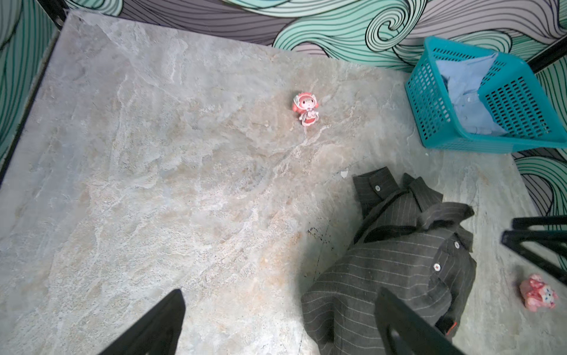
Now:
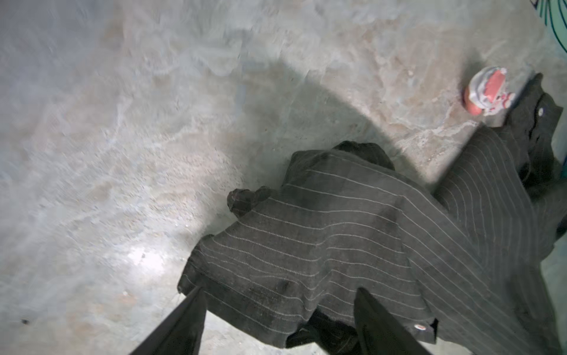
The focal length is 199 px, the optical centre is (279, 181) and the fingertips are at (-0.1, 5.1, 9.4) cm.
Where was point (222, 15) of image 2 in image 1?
[141, 159]
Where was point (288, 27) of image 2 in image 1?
[181, 144]
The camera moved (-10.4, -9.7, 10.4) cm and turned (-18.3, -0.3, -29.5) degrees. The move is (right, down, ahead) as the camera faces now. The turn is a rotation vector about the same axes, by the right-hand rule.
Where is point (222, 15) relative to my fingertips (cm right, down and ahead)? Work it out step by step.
Match in image 1: (141, 159)
Lens distortion: small
Without the rotation = (141, 159) rotated by (18.3, 0.3, 29.5) degrees = (172, 14)
Disparity in x = 172 - 222 = -50 px
Pixels from centre = 172 - 279 = -107 px
Depth = (focal length · move right - pixels from centre · move ahead) / disparity = (199 · (-10.4) - (-107) · 10.4) / (-50) = (-2069.6 - (-1112.8)) / (-50) = -956.8 / (-50) = 19.1 cm
Right of the camera ≈ -5.5 cm
Down from the camera ≈ -14.9 cm
Offset = (right, down, depth) - fingertips = (-5.5, -14.9, 19.1) - (-0.1, 5.1, 9.4) = (-5.4, -20.0, 9.7) cm
If I closed now, would that point be between the fingertips? no
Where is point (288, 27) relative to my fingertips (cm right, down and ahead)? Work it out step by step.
Match in image 1: (181, 144)
Lens distortion: small
Without the rotation = (181, 144) rotated by (18.3, 0.3, 29.5) degrees = (220, 21)
Disparity in x = 220 - 288 = -68 px
Pixels from centre = 220 - 279 = -59 px
Depth = (focal length · move right - pixels from centre · move ahead) / disparity = (199 · (-10.4) - (-59) · 10.4) / (-68) = (-2069.6 - (-613.6)) / (-68) = -1456 / (-68) = 21.4 cm
Right of the camera ≈ 1.0 cm
Down from the camera ≈ -15.5 cm
Offset = (right, down, depth) - fingertips = (1.0, -15.5, 21.4) - (-0.1, 5.1, 9.4) = (1.1, -20.6, 12.0) cm
If I closed now, would that point be between the fingertips? no
